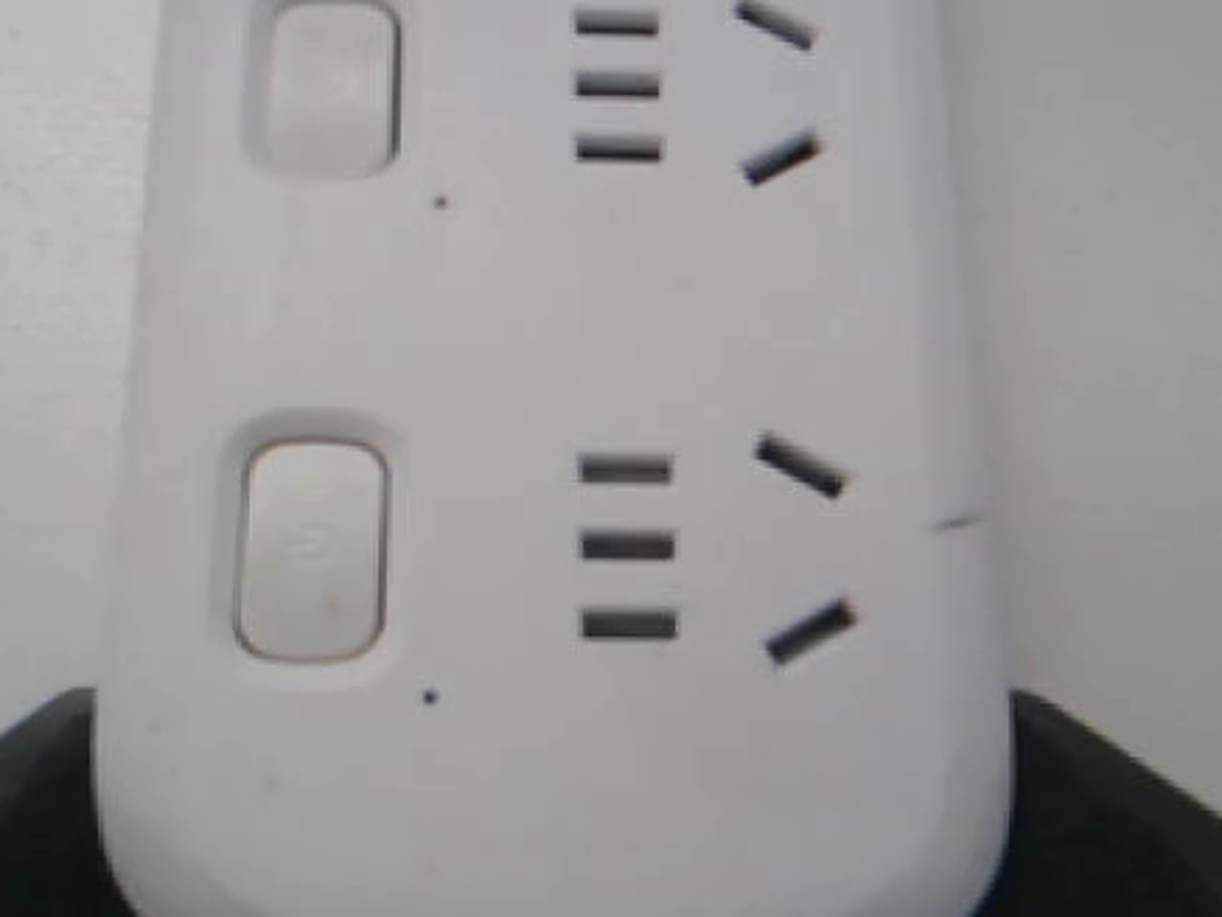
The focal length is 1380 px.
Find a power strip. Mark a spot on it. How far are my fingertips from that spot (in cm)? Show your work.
Where the fingertips would meet: at (560, 847), depth ≈ 12.0 cm
Power strip: at (556, 612), depth ≈ 10.6 cm
Forward = object depth - fingertip depth = 10.6 - 12.0 = -1.4 cm
Right of the fingertips ≈ 0.0 cm
Down from the fingertips ≈ -2.2 cm
Distance = √(forward² + right² + down²) = √((-1.4)² + 0.0² + (-2.2)²) = 2.6 cm
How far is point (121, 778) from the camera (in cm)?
10.1
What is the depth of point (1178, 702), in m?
0.139
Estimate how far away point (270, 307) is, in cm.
11.4
